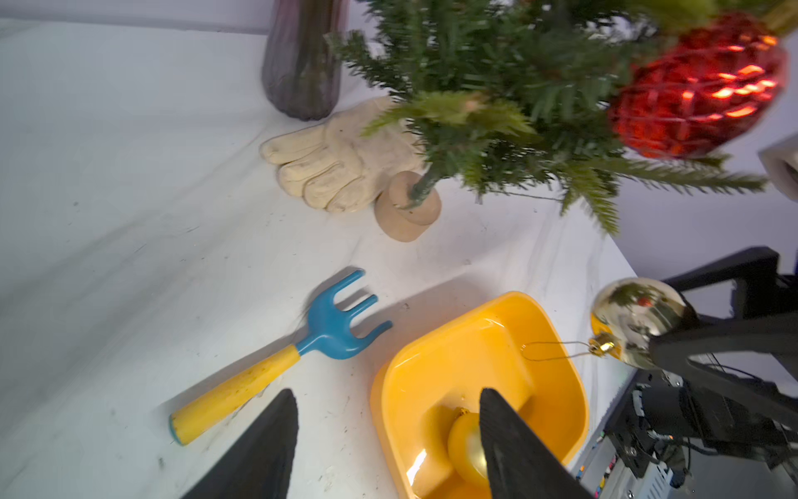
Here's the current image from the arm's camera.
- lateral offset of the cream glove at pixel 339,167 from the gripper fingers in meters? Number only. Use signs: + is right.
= -0.073
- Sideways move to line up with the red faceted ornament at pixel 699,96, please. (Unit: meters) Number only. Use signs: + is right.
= 0.122
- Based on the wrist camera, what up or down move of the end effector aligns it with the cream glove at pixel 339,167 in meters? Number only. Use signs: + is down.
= -0.006
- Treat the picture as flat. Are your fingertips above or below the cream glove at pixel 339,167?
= below
